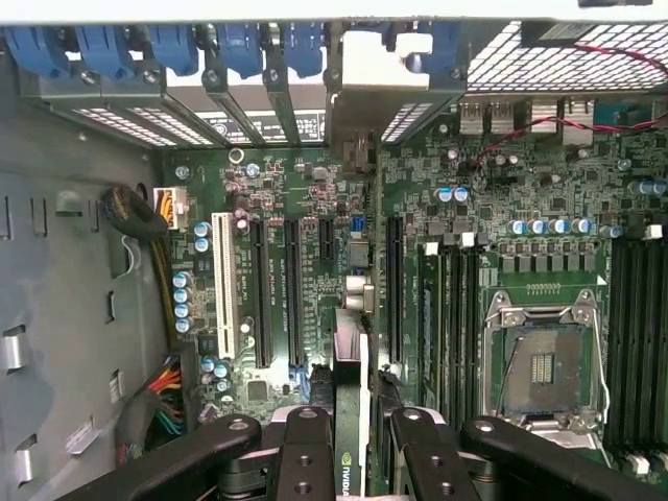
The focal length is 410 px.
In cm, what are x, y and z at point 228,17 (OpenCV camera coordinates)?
(-2.5, -5.7, 9.8)

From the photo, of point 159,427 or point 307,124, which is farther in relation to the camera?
point 159,427

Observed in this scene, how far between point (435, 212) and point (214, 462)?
0.198 meters

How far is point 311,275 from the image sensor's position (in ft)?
0.829

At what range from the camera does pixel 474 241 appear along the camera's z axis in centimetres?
23.9

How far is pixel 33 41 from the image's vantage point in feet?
0.386

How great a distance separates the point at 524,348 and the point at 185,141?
0.237m

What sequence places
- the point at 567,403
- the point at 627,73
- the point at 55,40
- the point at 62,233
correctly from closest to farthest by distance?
the point at 55,40, the point at 62,233, the point at 627,73, the point at 567,403

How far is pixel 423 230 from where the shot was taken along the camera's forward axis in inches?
9.93

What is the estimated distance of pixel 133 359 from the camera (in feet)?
0.698

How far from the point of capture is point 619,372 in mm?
262

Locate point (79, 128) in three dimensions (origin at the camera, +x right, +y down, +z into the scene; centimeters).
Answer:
(-10.5, -5.3, 16.9)

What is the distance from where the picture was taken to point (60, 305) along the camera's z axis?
15.5cm

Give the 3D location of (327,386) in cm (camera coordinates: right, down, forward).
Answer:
(-0.2, 4.4, 13.6)

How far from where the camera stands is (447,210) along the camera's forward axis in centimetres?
25.1

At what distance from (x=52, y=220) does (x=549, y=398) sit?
288 millimetres

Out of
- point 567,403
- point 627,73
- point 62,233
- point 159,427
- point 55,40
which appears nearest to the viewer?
point 55,40

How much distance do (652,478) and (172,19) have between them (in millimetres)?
376

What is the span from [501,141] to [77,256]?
231 mm

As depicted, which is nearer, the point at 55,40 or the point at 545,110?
the point at 55,40

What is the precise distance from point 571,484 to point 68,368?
170 millimetres

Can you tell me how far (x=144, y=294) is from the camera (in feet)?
0.750
